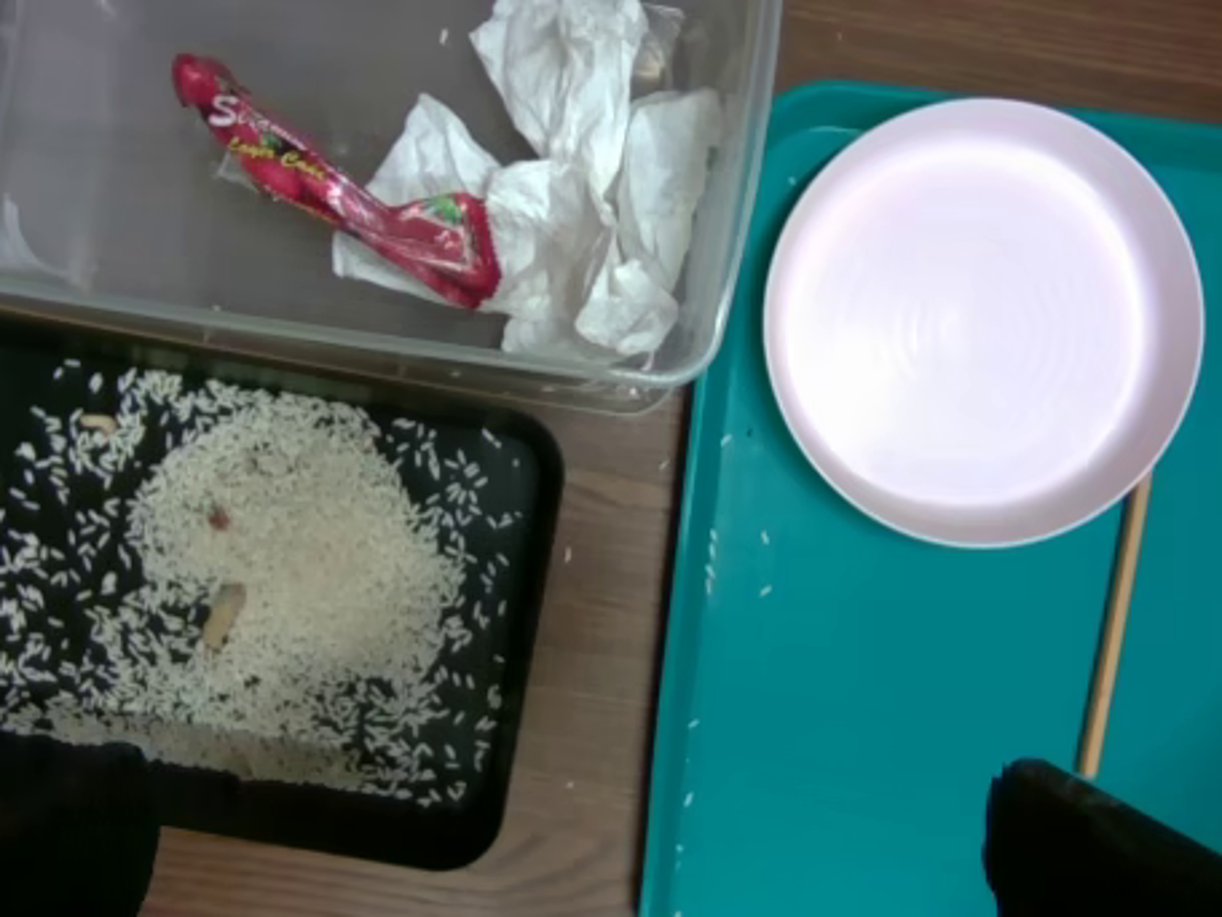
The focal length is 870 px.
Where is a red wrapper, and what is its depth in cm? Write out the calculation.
Location: (427, 231)
Opposite edges: (174, 83), (499, 270)
Span in pixels = √((499 − 174)² + (270 − 83)²) = 375 px
True span ≈ 13.4 cm
Distance from the camera = focal length × true span ÷ span in pixels = 870 × 13.4 ÷ 375 = 31.1 cm
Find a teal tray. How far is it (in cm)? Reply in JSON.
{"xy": [869, 685], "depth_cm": 38.5}
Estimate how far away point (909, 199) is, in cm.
37.9
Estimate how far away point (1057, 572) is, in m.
0.39
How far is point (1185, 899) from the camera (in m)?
0.07
